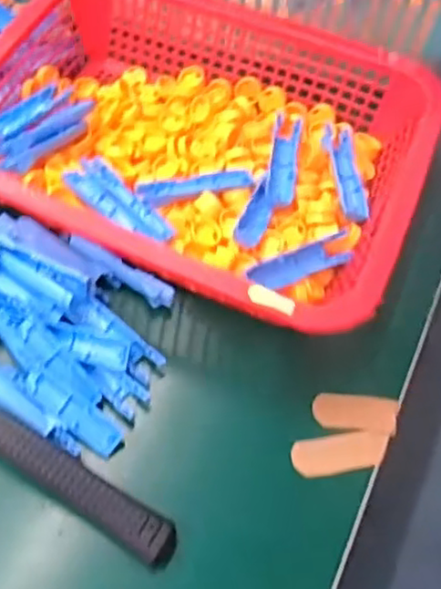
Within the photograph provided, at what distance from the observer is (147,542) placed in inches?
13.35

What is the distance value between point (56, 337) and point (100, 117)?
17.9cm

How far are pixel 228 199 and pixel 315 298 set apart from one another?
0.089m

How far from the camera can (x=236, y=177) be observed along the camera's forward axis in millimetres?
446

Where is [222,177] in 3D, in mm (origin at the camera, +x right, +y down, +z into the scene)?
(0, -79, 445)

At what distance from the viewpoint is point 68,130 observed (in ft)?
1.428

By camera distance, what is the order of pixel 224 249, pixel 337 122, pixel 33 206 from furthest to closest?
pixel 337 122 > pixel 224 249 > pixel 33 206

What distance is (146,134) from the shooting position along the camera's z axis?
0.462 m

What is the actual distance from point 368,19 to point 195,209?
0.598 ft

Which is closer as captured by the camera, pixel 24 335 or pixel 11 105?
pixel 24 335

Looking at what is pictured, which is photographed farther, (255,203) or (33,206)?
(255,203)

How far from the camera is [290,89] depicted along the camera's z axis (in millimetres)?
479

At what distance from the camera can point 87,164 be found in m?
0.423

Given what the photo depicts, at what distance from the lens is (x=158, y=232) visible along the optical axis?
1.356 feet

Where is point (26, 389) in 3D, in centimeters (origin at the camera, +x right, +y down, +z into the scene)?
(-11.1, 5.4, 36.8)

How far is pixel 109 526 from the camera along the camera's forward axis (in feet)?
1.118

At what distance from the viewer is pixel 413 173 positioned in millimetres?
397

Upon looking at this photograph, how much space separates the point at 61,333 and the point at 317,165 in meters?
0.209

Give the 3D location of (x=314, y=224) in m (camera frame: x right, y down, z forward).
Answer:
(0.057, -0.044, 0.426)

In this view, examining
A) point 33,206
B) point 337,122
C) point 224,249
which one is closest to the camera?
point 33,206

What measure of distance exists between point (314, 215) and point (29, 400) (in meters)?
0.209

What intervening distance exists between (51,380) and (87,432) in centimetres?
3.6
